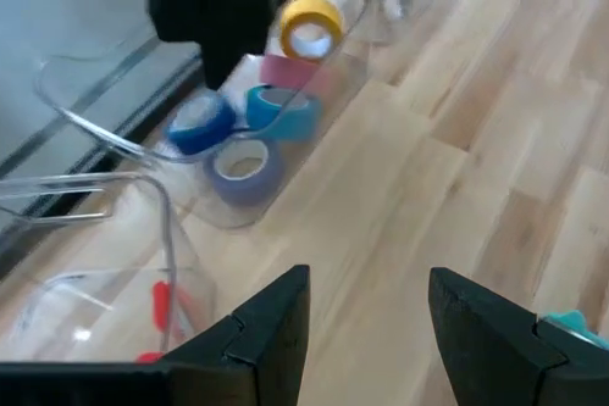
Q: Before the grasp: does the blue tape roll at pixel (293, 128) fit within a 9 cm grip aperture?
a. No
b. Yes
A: b. Yes
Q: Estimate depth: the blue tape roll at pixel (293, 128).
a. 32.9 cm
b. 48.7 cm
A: a. 32.9 cm
